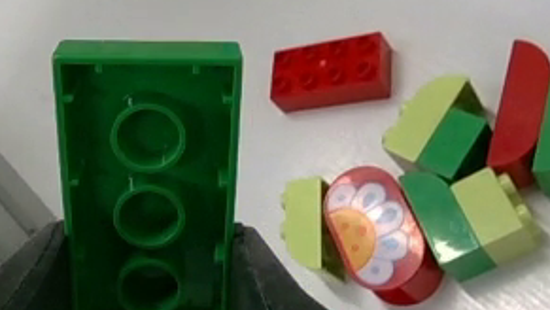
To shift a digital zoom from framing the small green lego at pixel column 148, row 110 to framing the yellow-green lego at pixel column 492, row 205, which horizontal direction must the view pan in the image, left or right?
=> right
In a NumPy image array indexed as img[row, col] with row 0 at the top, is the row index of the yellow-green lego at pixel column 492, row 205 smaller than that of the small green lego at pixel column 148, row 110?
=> no
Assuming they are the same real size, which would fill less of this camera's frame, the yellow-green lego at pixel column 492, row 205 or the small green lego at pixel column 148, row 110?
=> the yellow-green lego
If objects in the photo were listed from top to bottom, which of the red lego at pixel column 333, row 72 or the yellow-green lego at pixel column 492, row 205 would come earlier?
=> the red lego
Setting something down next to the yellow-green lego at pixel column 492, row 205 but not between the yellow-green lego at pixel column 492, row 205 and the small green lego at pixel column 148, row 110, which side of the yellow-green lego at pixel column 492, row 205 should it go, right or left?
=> right
